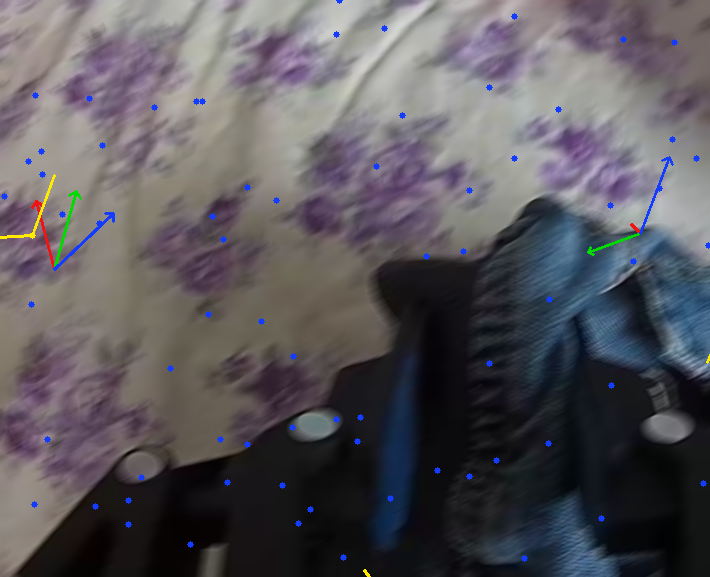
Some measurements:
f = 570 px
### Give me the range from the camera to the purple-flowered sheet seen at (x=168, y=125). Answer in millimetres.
About 252 mm.

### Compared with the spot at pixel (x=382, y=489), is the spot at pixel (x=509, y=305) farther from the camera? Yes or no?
Yes.

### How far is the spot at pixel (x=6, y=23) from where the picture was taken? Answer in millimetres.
About 283 mm.

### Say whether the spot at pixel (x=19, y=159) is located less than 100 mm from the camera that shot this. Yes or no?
No.

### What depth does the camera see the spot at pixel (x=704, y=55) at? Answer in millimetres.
About 264 mm.

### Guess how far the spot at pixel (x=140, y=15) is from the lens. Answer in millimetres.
About 280 mm.

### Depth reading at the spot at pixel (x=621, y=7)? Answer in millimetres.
About 270 mm.

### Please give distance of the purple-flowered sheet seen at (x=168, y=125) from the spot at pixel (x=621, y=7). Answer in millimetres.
About 253 mm.

